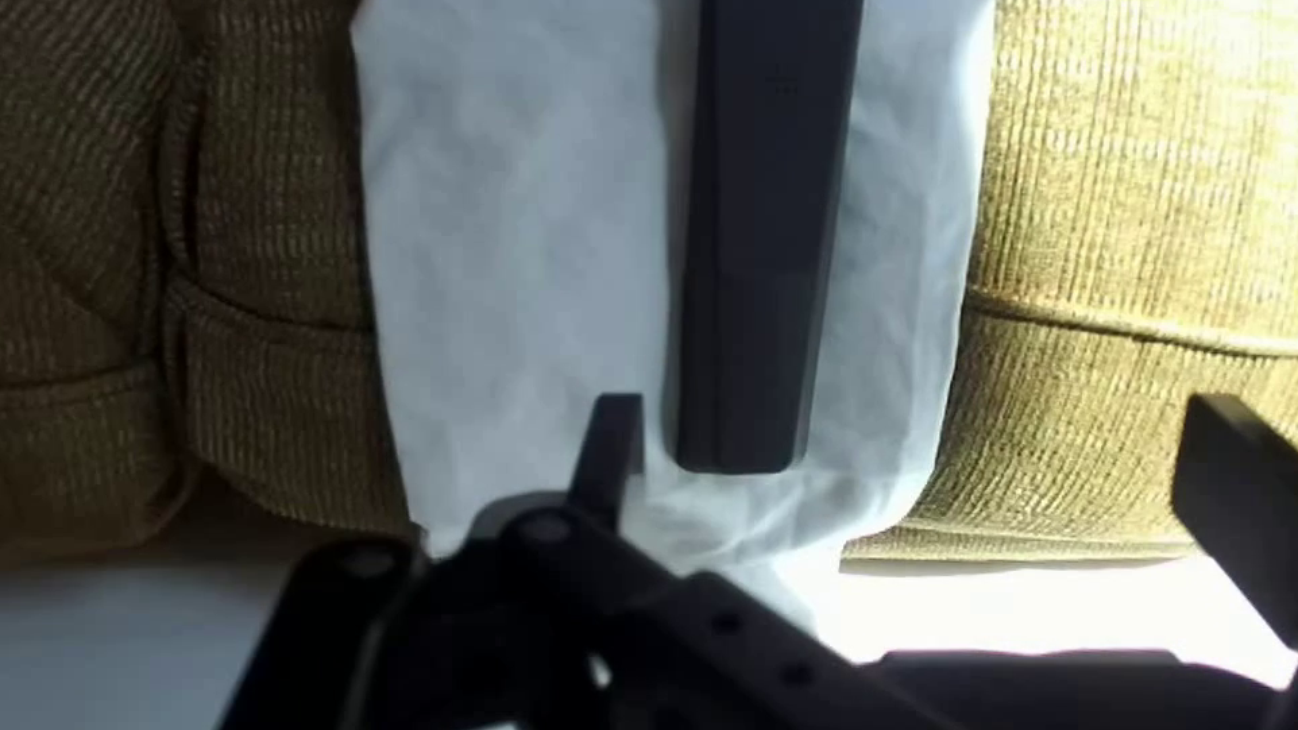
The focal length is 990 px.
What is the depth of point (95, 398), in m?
0.32
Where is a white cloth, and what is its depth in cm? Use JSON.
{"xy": [528, 20], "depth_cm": 28.3}
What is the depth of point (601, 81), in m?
0.29
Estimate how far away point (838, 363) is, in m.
0.32
